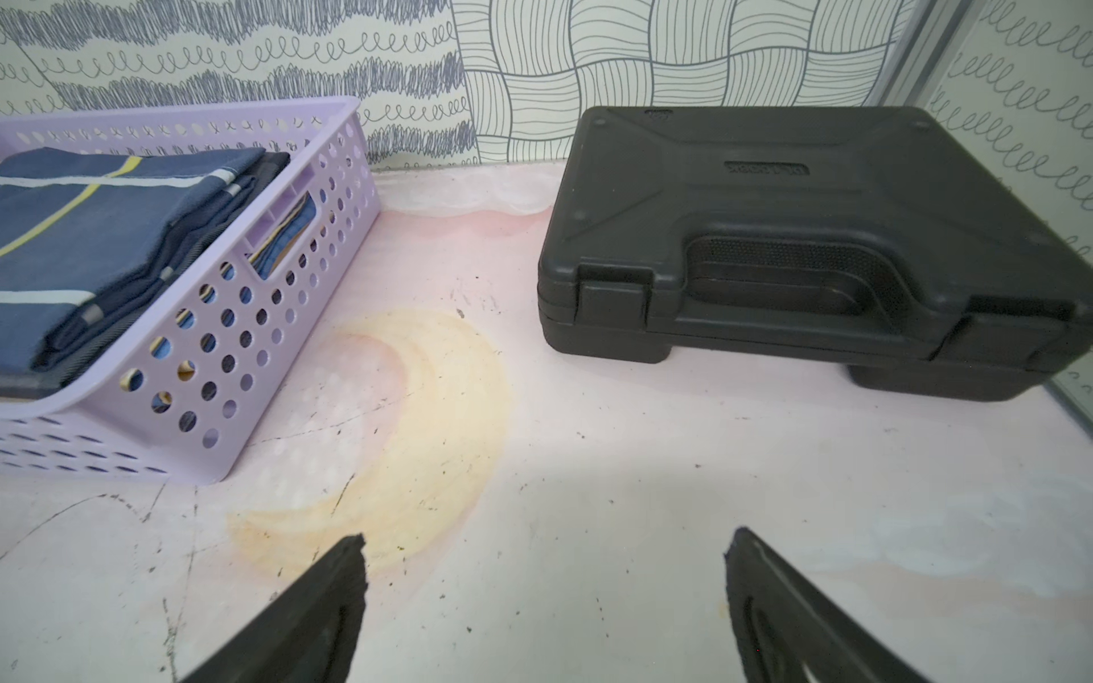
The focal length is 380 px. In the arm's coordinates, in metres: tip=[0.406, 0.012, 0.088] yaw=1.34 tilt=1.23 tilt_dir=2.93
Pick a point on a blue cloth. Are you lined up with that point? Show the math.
Blue cloth: at (119, 223)
Where the gripper would land if lowered vertically: (553, 618)
Offset right in the picture: about -0.253 m
Offset up in the picture: about 0.170 m
Picture right, in the arm's axes = (cos(yaw), sin(yaw)) = (cos(1.34), sin(1.34)) = (0.229, 0.973)
Picture up, in the arm's axes = (-sin(yaw), cos(yaw)) = (-0.973, 0.229)
Move = offset right * picture right + offset up * picture up = -0.253 * (0.229, 0.973) + 0.170 * (-0.973, 0.229) = (-0.223, -0.207) m
Goal = tip + move = (0.406, 0.012) + (-0.223, -0.207) = (0.183, -0.195) m
Length of the move = sqrt((-0.223)^2 + (-0.207)^2) = 0.304 m
Lined up (within 0.02 m)? 0.304 >= 0.02, so no
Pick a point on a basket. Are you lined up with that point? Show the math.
Basket: at (150, 418)
Where the gripper would land if lowered vertically: (553, 618)
Offset right in the picture: about -0.157 m
Offset up in the picture: about 0.052 m
Picture right, in the arm's axes = (cos(yaw), sin(yaw)) = (cos(1.34), sin(1.34)) = (0.229, 0.973)
Picture up, in the arm's axes = (-sin(yaw), cos(yaw)) = (-0.973, 0.229)
Move = offset right * picture right + offset up * picture up = -0.157 * (0.229, 0.973) + 0.052 * (-0.973, 0.229) = (-0.087, -0.141) m
Goal = tip + move = (0.406, 0.012) + (-0.087, -0.141) = (0.319, -0.129) m
Length of the move = sqrt((-0.087)^2 + (-0.141)^2) = 0.166 m
Lined up (within 0.02 m)? 0.166 >= 0.02, so no
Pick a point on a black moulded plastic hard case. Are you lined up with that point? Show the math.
Black moulded plastic hard case: at (817, 233)
Where the gripper would land if lowered vertically: (553, 618)
Offset right in the picture: about 0.134 m
Offset up in the picture: about 0.135 m
Picture right, in the arm's axes = (cos(yaw), sin(yaw)) = (cos(1.34), sin(1.34)) = (0.229, 0.973)
Picture up, in the arm's axes = (-sin(yaw), cos(yaw)) = (-0.973, 0.229)
Move = offset right * picture right + offset up * picture up = 0.134 * (0.229, 0.973) + 0.135 * (-0.973, 0.229) = (-0.101, 0.161) m
Goal = tip + move = (0.406, 0.012) + (-0.101, 0.161) = (0.305, 0.173) m
Length of the move = sqrt((-0.101)^2 + 0.161^2) = 0.190 m
Lined up (within 0.02 m)? 0.190 >= 0.02, so no
